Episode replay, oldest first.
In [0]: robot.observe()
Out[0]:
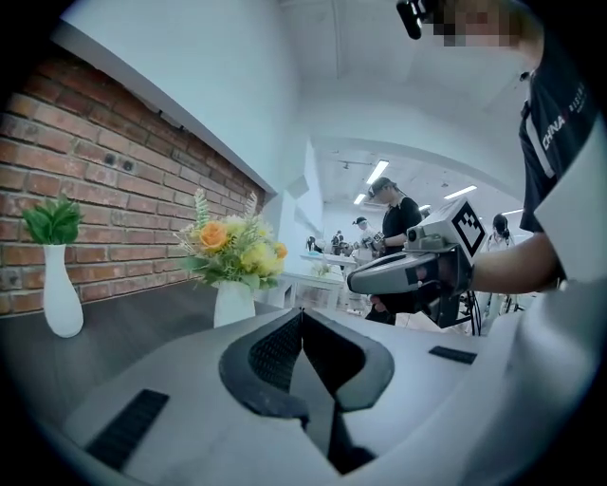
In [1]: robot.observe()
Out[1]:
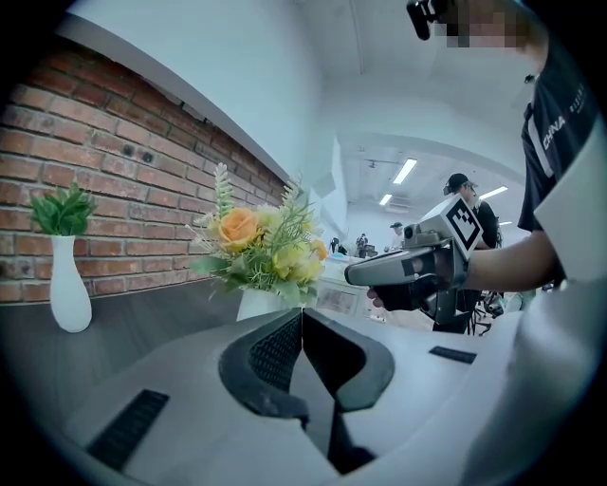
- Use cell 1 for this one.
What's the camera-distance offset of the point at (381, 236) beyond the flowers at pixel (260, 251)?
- roughly 4.192 metres
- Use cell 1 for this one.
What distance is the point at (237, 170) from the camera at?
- roughly 0.675 metres
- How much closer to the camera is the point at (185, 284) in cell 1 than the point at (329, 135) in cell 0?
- 0.801 metres
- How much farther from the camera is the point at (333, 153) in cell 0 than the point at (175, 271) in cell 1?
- 2.530 metres
